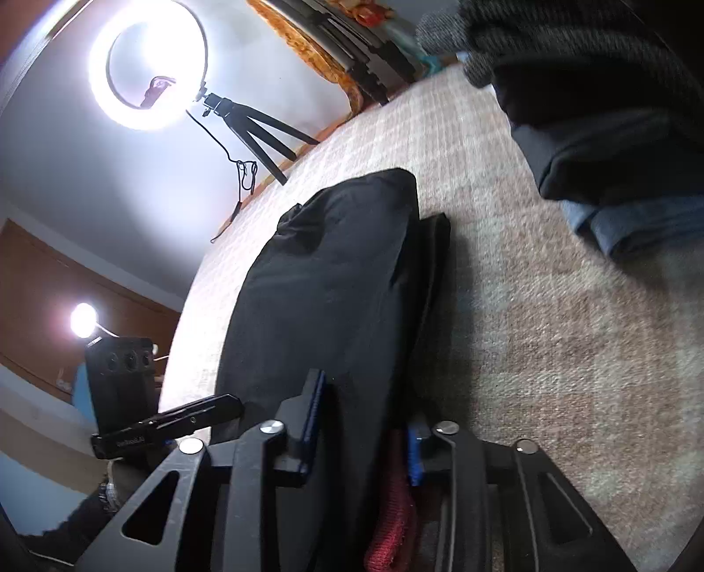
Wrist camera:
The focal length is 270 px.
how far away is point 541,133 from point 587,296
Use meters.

0.064 m

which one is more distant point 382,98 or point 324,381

Point 382,98

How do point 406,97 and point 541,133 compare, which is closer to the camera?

Point 541,133

